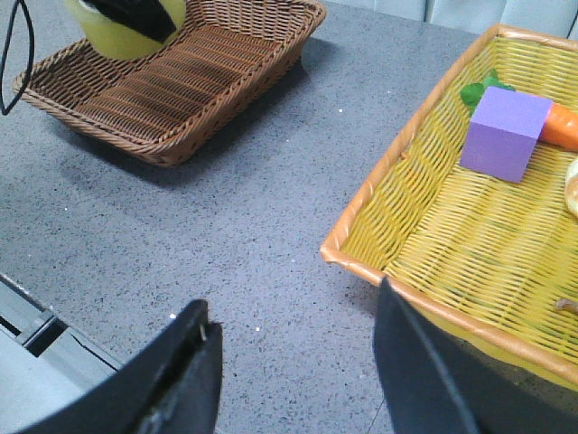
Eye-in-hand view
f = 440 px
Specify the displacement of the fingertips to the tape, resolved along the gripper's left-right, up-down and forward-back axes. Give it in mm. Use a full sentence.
Along the gripper's own axes, the tape is offset from the fingertips by 166 mm to the left, 77 mm up and 361 mm forward.
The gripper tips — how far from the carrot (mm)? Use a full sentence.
The separation between the fingertips and the carrot measures 442 mm.
